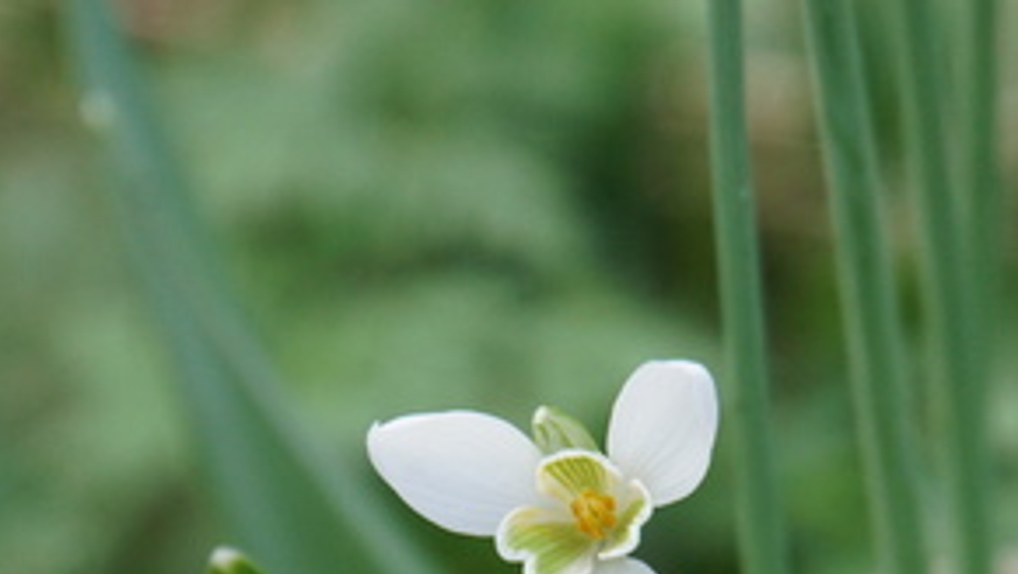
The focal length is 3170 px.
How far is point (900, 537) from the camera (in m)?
0.394
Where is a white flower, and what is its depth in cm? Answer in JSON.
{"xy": [568, 509], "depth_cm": 33.2}
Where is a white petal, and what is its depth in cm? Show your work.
Position in the image: (456, 467)
Edges: (365, 442), (533, 488)
Size in the image = √((533 − 365)² + (488 − 442)²) = 174 px
True size ≈ 1.8 cm
Distance = focal length × true size / size in the image = 3170 × 1.8 / 174 = 32.8 cm
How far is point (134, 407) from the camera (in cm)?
66.1
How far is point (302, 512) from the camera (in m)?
0.481
